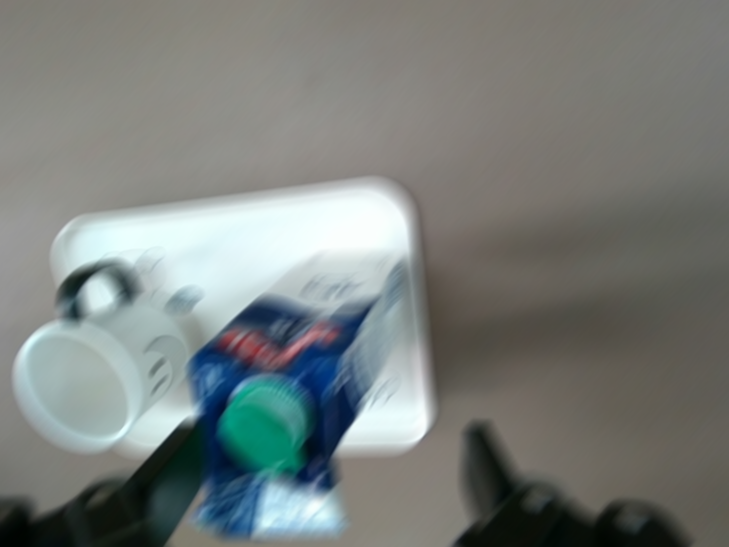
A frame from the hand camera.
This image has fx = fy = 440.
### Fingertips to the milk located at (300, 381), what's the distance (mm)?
roughly 25 mm

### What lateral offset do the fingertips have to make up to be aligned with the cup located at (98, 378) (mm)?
Approximately 203 mm to the left.

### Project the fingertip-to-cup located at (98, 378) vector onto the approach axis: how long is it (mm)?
Approx. 185 mm.

